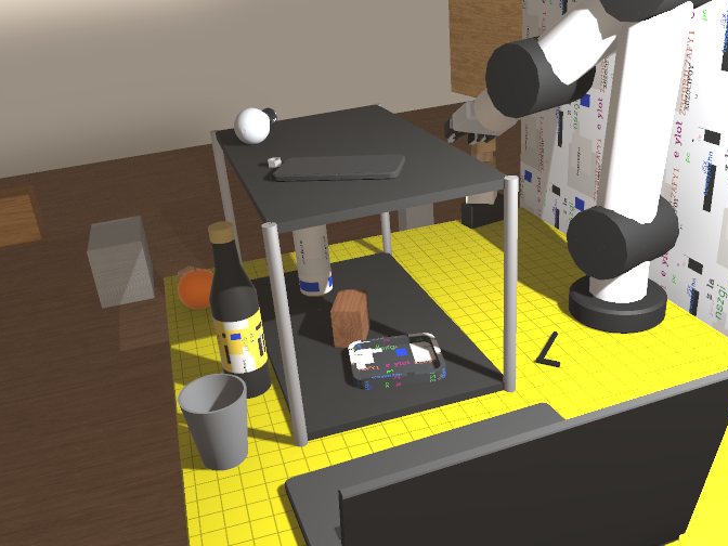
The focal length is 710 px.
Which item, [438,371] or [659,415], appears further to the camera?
[438,371]

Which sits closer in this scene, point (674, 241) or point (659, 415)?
point (659, 415)

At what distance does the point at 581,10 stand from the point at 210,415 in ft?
2.129

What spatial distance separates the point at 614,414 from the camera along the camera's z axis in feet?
1.678

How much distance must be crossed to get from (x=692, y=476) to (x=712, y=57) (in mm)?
538

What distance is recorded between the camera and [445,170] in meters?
0.814

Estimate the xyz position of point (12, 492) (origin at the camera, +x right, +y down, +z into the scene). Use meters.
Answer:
(-1.017, 0.635, 1.992)

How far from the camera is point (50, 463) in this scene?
6.884 feet

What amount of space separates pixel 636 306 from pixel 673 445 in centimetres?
44.5

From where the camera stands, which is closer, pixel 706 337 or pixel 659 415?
pixel 659 415

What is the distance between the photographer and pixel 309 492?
2.406ft

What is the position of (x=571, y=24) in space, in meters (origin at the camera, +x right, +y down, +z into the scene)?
(0.255, -0.306, 0.885)

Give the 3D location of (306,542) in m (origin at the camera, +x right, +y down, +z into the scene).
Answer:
(-0.057, 0.261, 0.682)

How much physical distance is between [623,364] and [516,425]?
0.664 feet

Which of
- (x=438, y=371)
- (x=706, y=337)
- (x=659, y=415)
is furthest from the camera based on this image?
(x=706, y=337)

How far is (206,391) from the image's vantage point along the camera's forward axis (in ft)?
2.661

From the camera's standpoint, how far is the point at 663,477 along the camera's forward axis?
0.587 metres

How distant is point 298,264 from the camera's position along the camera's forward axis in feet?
3.672

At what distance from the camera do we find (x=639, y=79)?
85.3 cm

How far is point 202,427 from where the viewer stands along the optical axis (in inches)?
29.72

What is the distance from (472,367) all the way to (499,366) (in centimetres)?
4.2

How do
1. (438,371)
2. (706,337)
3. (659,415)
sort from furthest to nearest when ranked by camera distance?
(706,337), (438,371), (659,415)

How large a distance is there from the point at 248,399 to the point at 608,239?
51.3 cm
